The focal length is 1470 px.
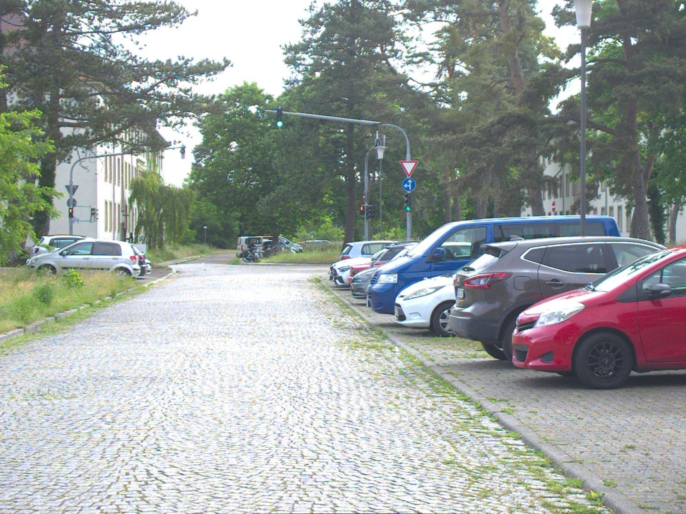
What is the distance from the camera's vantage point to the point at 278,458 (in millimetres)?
10025

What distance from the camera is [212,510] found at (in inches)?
322

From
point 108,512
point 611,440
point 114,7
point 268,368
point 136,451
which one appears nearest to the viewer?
point 108,512

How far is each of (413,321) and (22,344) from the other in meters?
6.38

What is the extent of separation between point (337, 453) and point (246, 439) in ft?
3.02

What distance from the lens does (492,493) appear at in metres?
9.10

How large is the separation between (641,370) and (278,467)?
6443mm

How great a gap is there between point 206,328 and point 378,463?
14863mm

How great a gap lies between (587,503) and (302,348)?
468 inches

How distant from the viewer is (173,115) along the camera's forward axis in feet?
223

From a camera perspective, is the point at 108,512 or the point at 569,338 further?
the point at 569,338

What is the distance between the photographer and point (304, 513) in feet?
26.6

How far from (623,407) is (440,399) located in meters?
1.93

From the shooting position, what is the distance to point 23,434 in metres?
11.6

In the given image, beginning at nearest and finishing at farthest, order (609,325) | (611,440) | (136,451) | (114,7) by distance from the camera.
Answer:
(136,451) → (611,440) → (609,325) → (114,7)

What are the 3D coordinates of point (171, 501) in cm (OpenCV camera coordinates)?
(-99, 140, 849)

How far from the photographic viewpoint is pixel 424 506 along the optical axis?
846 cm

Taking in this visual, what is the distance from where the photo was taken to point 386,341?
76.2 ft

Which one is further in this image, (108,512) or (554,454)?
(554,454)

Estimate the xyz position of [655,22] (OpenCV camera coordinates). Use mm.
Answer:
(10532, -7845, 49456)

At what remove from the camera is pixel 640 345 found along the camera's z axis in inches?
597

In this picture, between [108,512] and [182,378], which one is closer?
[108,512]

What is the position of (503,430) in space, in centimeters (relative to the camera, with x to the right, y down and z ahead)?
(136, 147, 1247)
